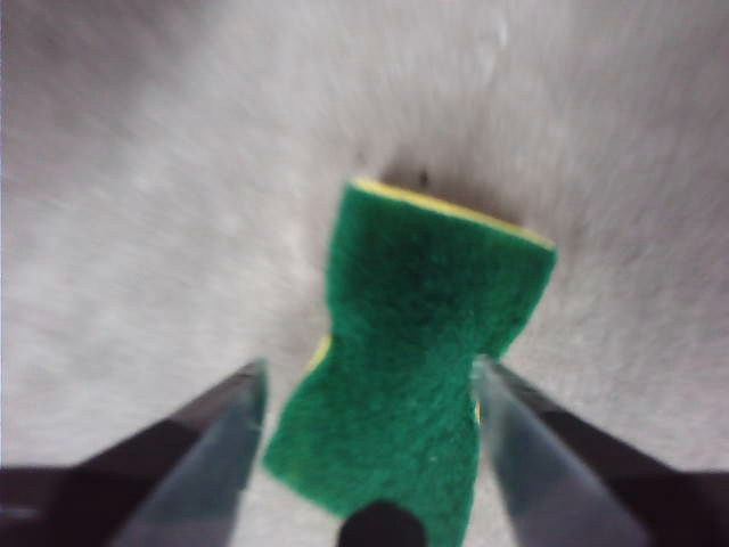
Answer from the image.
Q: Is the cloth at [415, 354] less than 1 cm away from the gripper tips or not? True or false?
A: false
